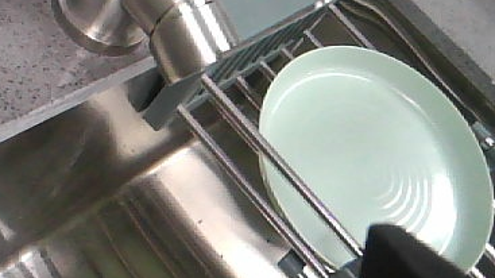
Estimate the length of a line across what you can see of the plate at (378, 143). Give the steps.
Actual size ≈ 18.1 cm
Edge pixels: (301, 55), (479, 256)
Apparent size = √((479 - 301)² + (256 - 55)²) = 268 px
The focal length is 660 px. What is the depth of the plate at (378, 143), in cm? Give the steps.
Depth = focal length × actual size / apparent size = 660 × 18.1 / 268 = 44.6 cm
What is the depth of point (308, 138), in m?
0.472
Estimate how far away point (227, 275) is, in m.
0.516
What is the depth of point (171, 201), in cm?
51.8
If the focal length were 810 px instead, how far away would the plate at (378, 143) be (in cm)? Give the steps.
Depth = focal length × actual size / apparent size = 810 × 18.1 / 268 = 54.7 cm
